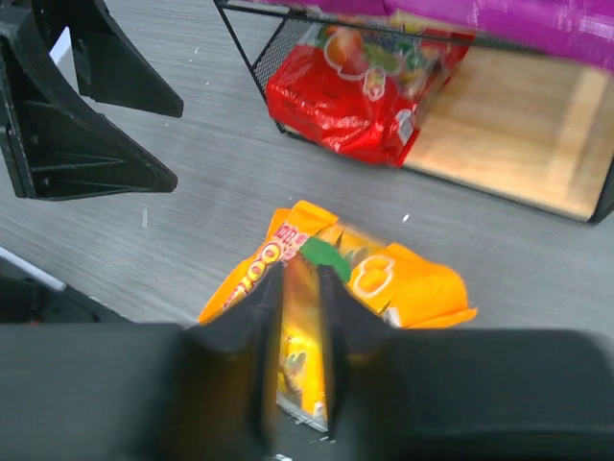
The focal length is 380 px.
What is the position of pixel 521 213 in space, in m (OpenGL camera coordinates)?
(0.178, 0.014, -0.312)

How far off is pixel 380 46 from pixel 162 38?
1.163 feet

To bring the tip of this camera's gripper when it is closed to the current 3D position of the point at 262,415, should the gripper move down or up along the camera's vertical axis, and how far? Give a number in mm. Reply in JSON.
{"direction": "down", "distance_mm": 17}

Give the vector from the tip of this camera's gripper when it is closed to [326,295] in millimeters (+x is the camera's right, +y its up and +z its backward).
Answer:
(8, -1, 42)

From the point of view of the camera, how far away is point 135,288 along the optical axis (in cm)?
38.8

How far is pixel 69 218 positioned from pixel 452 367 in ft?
1.688

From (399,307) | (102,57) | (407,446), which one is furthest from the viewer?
(102,57)

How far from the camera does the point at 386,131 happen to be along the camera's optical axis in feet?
0.987

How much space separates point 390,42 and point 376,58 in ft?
0.099

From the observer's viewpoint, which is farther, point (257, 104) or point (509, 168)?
point (257, 104)

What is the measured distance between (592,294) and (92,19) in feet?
1.333

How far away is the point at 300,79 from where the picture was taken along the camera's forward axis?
0.334 m

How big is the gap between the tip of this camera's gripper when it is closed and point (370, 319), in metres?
0.063

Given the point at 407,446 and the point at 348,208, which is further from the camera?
the point at 348,208

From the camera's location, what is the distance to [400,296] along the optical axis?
0.780ft

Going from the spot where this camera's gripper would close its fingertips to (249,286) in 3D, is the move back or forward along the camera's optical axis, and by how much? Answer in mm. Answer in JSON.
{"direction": "forward", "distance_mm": 130}

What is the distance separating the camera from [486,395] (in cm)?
3.1

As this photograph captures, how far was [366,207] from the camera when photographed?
0.351m

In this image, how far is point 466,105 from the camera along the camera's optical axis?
1.132 feet

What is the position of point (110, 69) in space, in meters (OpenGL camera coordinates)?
(-0.147, 0.119, -0.277)

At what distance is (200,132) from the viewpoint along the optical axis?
0.443 m

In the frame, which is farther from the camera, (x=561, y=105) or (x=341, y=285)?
(x=561, y=105)

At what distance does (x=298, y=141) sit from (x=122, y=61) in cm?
18.1

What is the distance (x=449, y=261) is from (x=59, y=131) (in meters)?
0.288

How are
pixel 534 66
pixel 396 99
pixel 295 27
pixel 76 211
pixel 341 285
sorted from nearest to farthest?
pixel 341 285, pixel 396 99, pixel 534 66, pixel 295 27, pixel 76 211

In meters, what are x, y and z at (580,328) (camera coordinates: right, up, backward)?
(0.199, -0.072, -0.271)

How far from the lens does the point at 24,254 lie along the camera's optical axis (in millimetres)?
448
